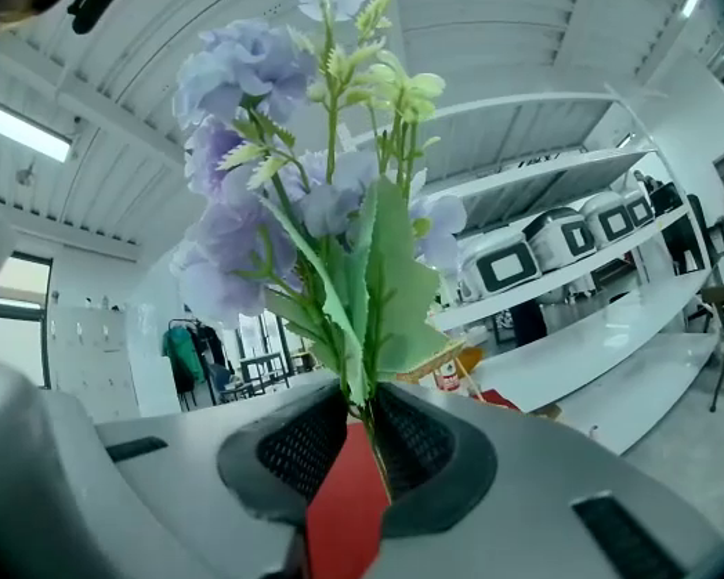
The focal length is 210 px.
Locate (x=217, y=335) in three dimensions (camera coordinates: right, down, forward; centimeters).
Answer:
(-231.0, 74.7, 294.7)

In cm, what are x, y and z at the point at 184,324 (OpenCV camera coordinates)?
(-268.9, 54.6, 260.9)

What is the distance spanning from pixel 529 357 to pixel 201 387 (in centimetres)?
364.5

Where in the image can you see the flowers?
(324, 209)

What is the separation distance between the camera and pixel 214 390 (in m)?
2.516

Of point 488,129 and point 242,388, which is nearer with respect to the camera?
point 488,129

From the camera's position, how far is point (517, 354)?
0.966 metres

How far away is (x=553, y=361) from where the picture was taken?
0.730 meters

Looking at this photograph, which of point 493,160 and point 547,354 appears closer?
point 547,354

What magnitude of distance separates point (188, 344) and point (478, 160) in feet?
12.654

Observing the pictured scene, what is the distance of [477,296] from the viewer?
778mm

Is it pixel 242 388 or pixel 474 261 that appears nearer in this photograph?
pixel 474 261

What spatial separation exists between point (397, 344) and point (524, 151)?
5.827 feet

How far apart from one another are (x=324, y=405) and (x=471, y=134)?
1330 mm

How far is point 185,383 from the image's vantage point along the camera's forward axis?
2238 mm

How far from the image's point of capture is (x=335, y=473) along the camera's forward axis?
0.388 meters

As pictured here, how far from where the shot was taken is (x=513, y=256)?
715mm

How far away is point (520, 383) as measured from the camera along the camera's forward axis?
69.5 cm
